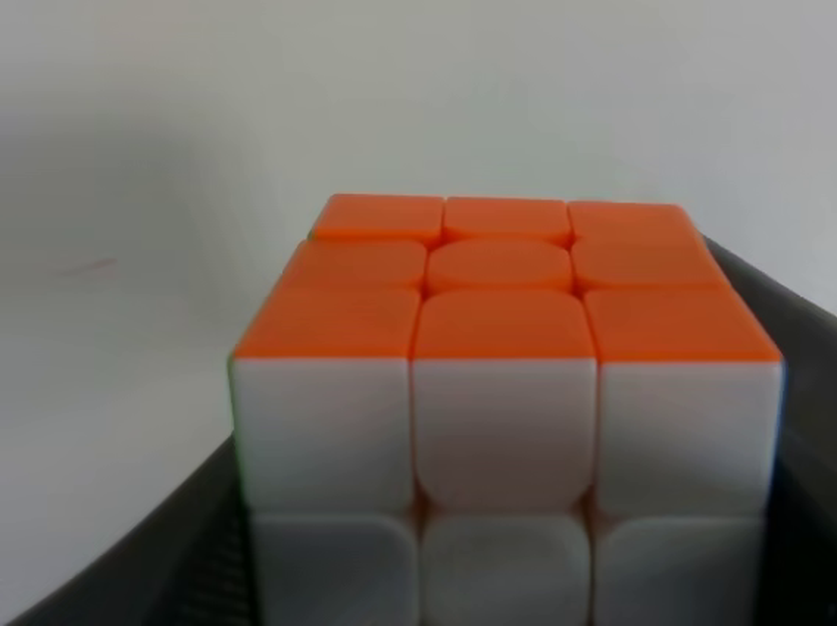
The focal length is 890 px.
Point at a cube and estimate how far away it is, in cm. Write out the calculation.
Pixel: (505, 357)
Edges: (503, 291), (503, 510)
Apparent size = 510 - 291 = 219 px
Real size ~ 2.2 cm
Distance from the camera = focal length * real size / apparent size = 890 * 2.2 / 219 = 8.9 cm
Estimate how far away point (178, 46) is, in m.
0.23
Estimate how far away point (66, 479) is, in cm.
24.0
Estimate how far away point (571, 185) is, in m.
0.26
